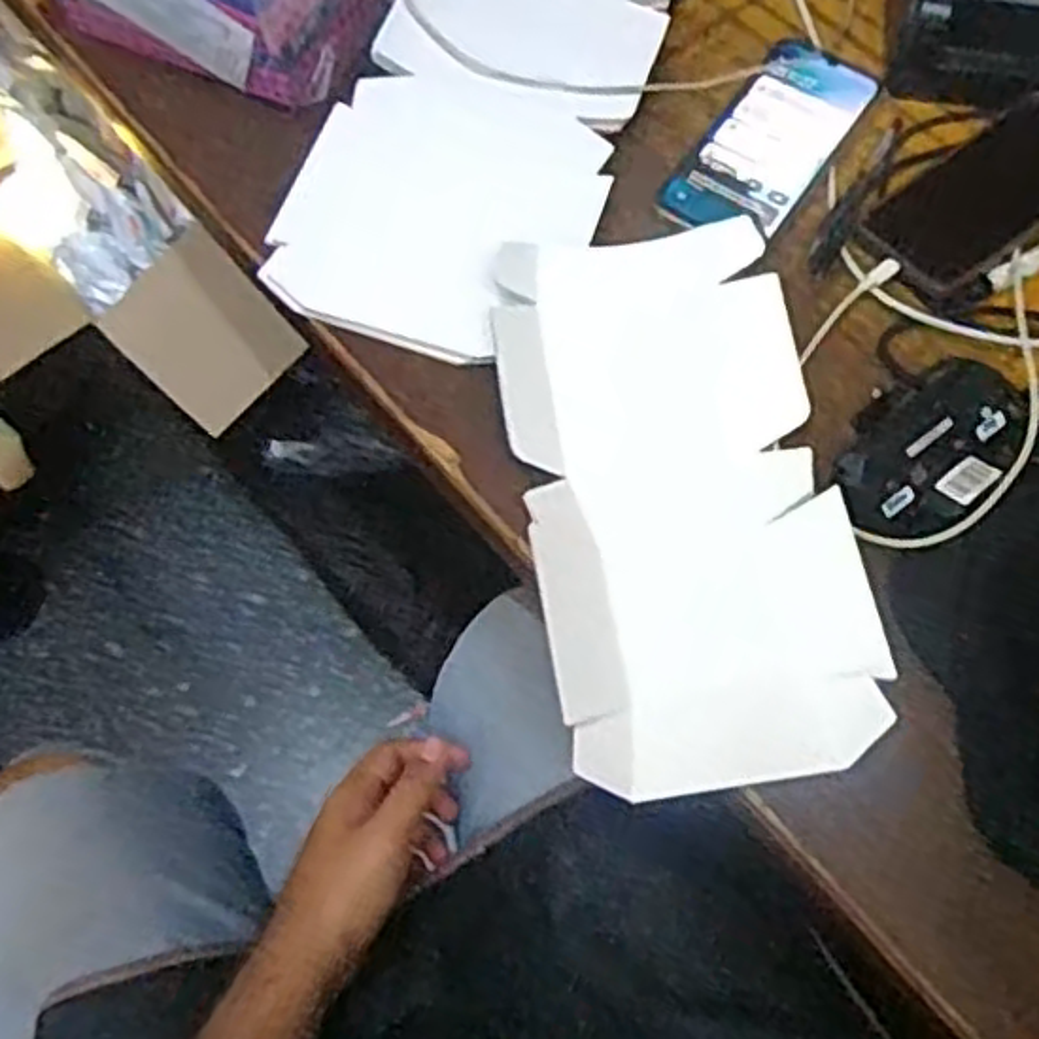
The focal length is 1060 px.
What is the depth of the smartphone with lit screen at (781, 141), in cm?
68.7
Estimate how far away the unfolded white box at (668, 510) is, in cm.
58.5
